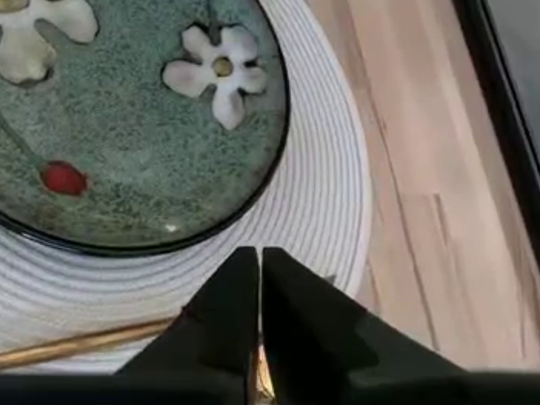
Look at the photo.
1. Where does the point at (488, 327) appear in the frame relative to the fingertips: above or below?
The point at (488, 327) appears below the fingertips in the frame.
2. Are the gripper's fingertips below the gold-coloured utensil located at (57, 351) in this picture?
No.
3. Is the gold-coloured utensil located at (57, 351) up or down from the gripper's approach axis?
Shift down.
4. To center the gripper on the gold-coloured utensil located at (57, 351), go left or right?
I'm going with left.
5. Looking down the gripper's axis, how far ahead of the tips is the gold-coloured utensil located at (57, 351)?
0.091 m along the approach axis.
